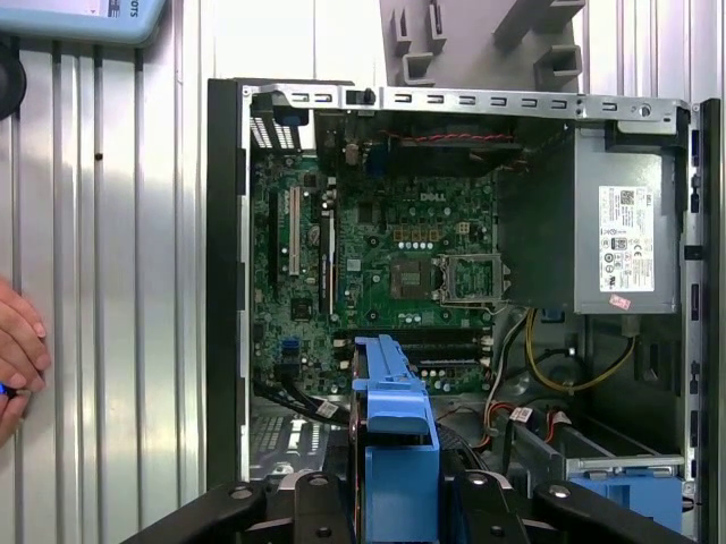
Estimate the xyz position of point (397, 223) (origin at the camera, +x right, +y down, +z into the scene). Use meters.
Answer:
(0.037, -0.056, 0.462)

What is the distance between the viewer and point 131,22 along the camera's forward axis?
0.42m

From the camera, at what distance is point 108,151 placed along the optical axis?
459mm

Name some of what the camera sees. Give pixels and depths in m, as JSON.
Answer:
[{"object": "blue bracket", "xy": [394, 435], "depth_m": 0.136}]

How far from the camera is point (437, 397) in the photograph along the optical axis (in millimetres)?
466

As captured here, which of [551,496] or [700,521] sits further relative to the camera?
[700,521]

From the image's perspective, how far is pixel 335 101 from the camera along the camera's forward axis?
300 mm

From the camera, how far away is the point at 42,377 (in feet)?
1.48

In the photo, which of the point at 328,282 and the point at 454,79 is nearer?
the point at 328,282

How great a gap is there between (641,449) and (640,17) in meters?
0.46

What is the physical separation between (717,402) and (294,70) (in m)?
0.47

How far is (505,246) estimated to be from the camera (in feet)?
1.50

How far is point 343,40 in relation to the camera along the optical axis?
0.47 m

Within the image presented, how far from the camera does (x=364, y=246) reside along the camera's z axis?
459 millimetres

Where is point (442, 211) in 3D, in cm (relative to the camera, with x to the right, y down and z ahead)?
(8.4, -6.9, 46.2)

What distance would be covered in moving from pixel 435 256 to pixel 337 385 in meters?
0.17

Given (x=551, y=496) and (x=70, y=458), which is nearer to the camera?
(x=551, y=496)

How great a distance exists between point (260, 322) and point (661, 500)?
1.186 ft
